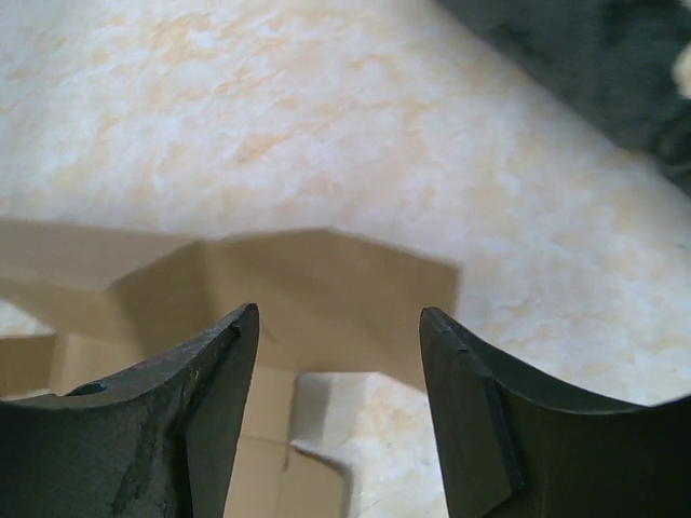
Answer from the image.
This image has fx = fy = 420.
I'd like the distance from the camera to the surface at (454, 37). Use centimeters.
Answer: 41.4 cm.
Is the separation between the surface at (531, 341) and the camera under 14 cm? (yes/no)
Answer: No.
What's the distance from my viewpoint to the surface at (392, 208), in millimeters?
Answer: 382 mm.
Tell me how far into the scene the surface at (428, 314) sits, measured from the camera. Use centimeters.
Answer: 13.9 cm.
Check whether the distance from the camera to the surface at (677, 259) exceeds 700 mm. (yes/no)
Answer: No.
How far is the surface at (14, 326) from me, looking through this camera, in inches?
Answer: 17.3 in.
